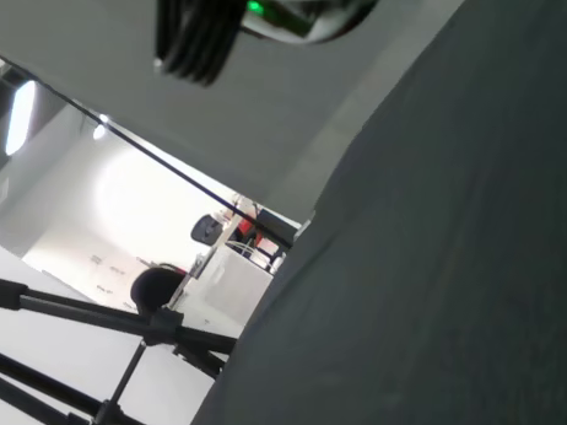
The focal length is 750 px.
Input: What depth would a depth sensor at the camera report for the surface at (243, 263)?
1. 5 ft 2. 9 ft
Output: 2
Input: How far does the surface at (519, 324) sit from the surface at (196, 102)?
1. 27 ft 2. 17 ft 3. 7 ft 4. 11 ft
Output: 3
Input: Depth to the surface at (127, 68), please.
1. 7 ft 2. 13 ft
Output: 1
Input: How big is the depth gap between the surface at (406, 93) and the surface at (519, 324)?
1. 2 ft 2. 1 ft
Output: 1
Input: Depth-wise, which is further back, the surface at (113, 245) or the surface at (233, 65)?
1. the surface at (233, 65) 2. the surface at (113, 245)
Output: 2
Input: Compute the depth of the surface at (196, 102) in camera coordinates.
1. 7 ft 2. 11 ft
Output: 1
